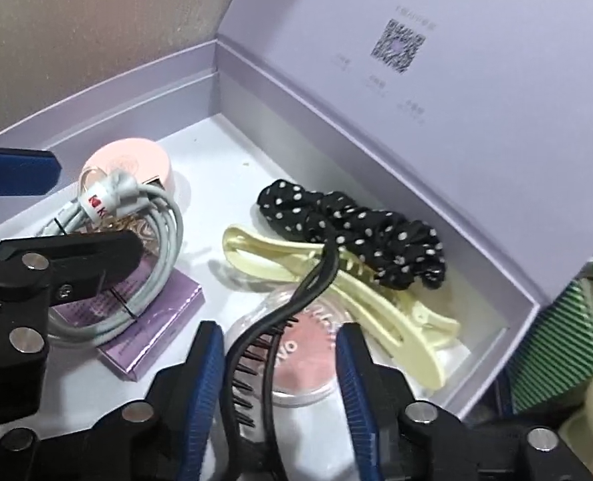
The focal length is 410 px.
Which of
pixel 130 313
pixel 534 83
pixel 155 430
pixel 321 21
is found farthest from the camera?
pixel 321 21

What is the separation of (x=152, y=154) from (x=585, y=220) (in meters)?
0.202

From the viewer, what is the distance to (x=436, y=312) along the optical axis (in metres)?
0.177

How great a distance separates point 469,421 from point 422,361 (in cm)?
4.7

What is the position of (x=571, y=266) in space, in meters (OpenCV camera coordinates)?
(0.098, 0.010, 0.123)

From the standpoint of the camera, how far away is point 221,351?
111mm

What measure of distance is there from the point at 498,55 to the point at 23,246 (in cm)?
16.4

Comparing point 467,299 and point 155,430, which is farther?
point 467,299

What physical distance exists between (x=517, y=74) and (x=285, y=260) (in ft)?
0.397

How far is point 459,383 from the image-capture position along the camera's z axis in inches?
5.75

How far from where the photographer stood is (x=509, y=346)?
0.127m

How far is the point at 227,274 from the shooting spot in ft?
0.642

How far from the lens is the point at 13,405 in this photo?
0.196 feet

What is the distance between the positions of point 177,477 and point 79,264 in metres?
0.066

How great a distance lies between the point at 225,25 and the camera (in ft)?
0.698

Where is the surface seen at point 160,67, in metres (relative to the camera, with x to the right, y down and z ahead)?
(-0.077, -0.098, 0.209)

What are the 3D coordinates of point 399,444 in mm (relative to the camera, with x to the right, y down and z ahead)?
(20, 40, 72)

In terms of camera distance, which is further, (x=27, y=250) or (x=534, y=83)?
(x=534, y=83)

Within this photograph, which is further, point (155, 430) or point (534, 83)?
point (534, 83)

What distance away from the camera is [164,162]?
203mm

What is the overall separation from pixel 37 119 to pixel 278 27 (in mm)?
135

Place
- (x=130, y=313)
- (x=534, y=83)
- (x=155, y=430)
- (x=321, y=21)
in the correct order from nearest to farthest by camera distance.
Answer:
(x=155, y=430), (x=534, y=83), (x=130, y=313), (x=321, y=21)

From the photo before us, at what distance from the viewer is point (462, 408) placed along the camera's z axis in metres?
0.115
